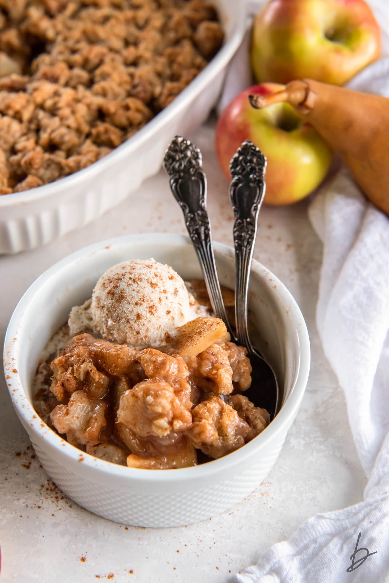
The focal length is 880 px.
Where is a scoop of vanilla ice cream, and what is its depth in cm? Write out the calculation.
Location: (140, 303)
Endpoints: (82, 315), (187, 295)
Apparent span = √((187 − 82)² + (315 − 295)²) = 107 px
True span ≈ 4.8 cm
Distance = focal length × true span / apparent span = 880 × 4.8 / 107 = 39.5 cm
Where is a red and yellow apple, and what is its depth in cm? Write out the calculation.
Location: (276, 144)
Endpoints: (229, 105), (318, 184)
Apparent span = √((318 − 229)² + (184 − 105)²) = 119 px
True span ≈ 6.8 cm
Distance = focal length × true span / apparent span = 880 × 6.8 / 119 = 50.3 cm
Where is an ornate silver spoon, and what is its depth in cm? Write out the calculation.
Location: (243, 248)
Endpoints: (243, 143), (271, 414)
Apparent span = √((271 − 243)² + (414 − 143)²) = 272 px
True span ≈ 13.1 cm
Distance = focal length × true span / apparent span = 880 × 13.1 / 272 = 42.4 cm
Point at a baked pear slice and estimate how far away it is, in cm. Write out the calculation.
Location: (196, 336)
Endpoints: (164, 351), (224, 322)
Apparent span = √((224 − 164)² + (351 − 322)²) = 67 px
True span ≈ 2.8 cm
Distance = focal length × true span / apparent span = 880 × 2.8 / 67 = 36.8 cm
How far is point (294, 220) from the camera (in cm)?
52.7
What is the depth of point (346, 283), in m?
0.459
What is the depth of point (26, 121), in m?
0.490
